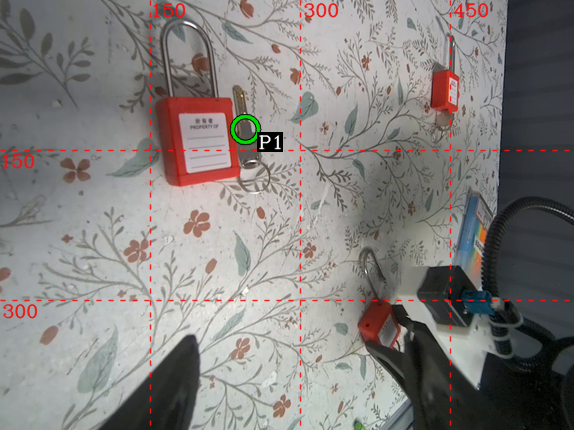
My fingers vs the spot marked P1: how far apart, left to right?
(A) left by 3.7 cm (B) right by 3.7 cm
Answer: (A) left by 3.7 cm
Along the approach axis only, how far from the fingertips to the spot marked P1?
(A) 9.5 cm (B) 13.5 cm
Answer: (B) 13.5 cm
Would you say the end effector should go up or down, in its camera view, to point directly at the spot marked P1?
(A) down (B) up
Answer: (B) up
